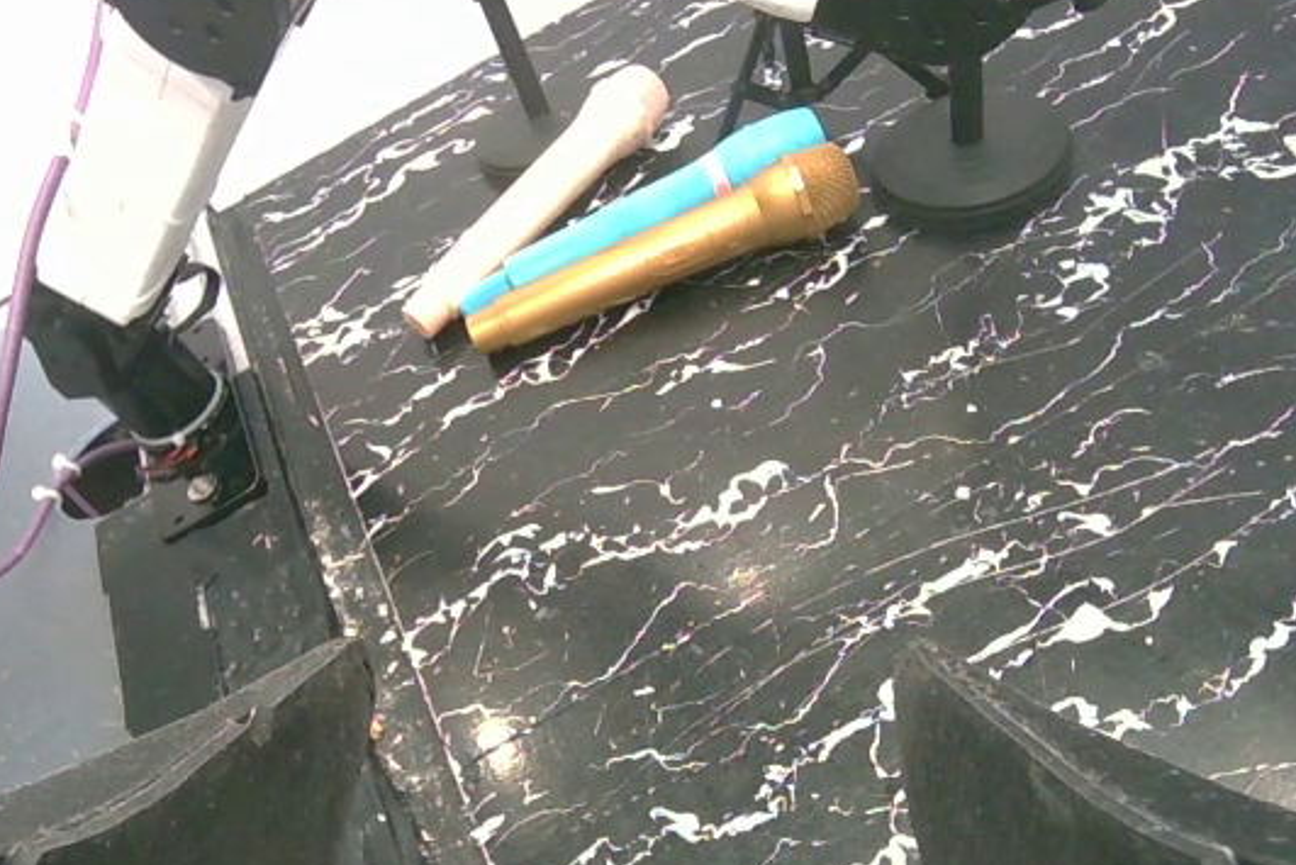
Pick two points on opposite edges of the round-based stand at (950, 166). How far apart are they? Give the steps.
Real size ≈ 10.3 cm
Endpoints: (876, 179), (1070, 146)
Apparent size = √((1070 − 876)² + (179 − 146)²) = 197 px
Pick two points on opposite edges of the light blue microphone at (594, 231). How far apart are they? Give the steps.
Real size ≈ 23.0 cm
Endpoints: (467, 297), (818, 117)
Apparent size = √((818 − 467)² + (297 − 117)²) = 394 px
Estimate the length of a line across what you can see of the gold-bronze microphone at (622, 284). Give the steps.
Real size ≈ 22.9 cm
Endpoints: (487, 352), (853, 170)
Apparent size = √((853 − 487)² + (352 − 170)²) = 409 px
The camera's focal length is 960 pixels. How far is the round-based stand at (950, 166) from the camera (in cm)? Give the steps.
Distance = focal length × real size ÷ apparent size = 960 × 10.3 ÷ 197 = 50.2 cm
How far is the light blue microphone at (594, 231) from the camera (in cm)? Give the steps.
Distance = focal length × real size ÷ apparent size = 960 × 23.0 ÷ 394 = 56.0 cm
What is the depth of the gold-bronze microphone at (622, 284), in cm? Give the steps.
Distance = focal length × real size ÷ apparent size = 960 × 22.9 ÷ 409 = 53.8 cm
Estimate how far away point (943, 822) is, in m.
0.12
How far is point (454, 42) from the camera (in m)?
0.83
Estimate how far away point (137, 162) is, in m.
0.42
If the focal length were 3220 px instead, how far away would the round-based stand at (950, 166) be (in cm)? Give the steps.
Distance = focal length × real size ÷ apparent size = 3220 × 10.3 ÷ 197 = 168.4 cm
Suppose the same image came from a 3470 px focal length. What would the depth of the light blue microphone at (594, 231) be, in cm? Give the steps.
Distance = focal length × real size ÷ apparent size = 3470 × 23.0 ÷ 394 = 202.6 cm
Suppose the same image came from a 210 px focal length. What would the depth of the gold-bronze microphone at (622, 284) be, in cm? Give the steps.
Distance = focal length × real size ÷ apparent size = 210 × 22.9 ÷ 409 = 11.8 cm
